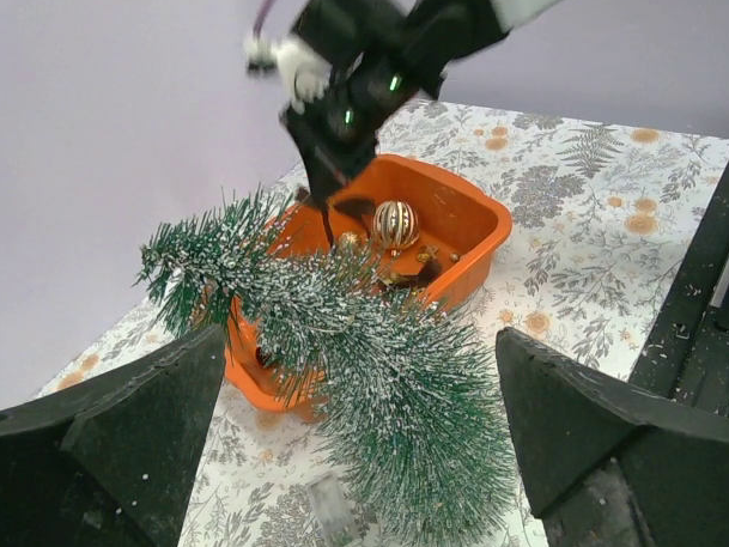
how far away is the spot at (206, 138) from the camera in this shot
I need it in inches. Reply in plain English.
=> That's 31.5 inches.
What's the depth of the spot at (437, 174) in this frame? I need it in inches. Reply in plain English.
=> About 25.7 inches.
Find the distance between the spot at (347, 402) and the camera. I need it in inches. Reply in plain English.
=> About 9.0 inches from the camera.
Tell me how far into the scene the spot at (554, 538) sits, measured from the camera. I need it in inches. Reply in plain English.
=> Maybe 4.1 inches.
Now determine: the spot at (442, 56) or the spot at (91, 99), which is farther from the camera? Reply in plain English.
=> That would be the spot at (91, 99).
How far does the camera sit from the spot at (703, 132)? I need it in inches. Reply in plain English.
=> That's 29.8 inches.
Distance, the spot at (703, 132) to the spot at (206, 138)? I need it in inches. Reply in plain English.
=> Around 32.5 inches.
